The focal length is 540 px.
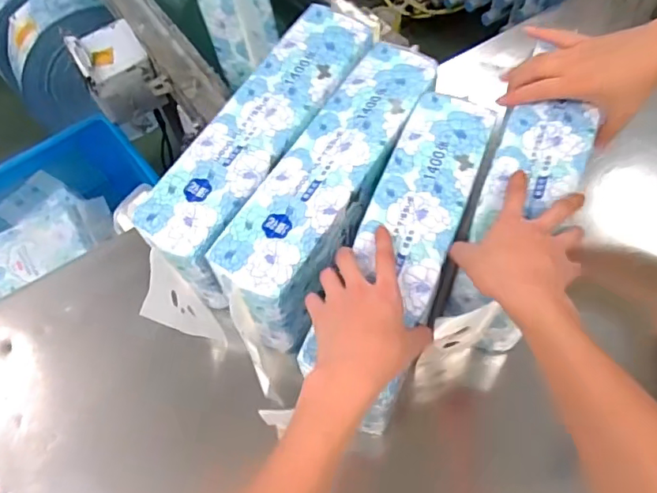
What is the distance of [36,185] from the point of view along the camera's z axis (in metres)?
1.228

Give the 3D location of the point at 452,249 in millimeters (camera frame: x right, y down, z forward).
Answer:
(119, 3, 512)

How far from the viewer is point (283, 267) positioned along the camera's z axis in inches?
19.98

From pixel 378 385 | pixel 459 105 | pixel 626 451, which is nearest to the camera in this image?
pixel 626 451

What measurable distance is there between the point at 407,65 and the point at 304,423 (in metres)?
0.432

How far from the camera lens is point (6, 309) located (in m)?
0.671

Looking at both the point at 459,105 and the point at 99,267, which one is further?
the point at 99,267

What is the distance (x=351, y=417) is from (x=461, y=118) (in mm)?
355

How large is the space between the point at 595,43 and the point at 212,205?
1.405 ft

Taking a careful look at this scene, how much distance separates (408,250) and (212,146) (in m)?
0.236

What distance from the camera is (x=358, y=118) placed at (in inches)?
23.12

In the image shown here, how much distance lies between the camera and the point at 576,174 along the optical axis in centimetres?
53.9

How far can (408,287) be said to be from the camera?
0.496m

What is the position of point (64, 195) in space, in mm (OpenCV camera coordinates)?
(-609, -117, 1237)

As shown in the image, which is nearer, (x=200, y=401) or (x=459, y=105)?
(x=459, y=105)

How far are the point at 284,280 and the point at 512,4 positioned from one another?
1.330 m

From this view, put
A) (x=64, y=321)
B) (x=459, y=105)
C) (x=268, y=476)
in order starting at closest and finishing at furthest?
(x=268, y=476)
(x=459, y=105)
(x=64, y=321)

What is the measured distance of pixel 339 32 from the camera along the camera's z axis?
0.620 m

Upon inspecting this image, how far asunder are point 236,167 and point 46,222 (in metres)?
0.770

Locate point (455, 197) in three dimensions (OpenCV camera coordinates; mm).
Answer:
(127, -50, 538)

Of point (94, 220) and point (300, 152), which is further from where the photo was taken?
point (94, 220)

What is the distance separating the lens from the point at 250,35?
0.681 metres

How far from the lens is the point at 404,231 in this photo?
1.711ft
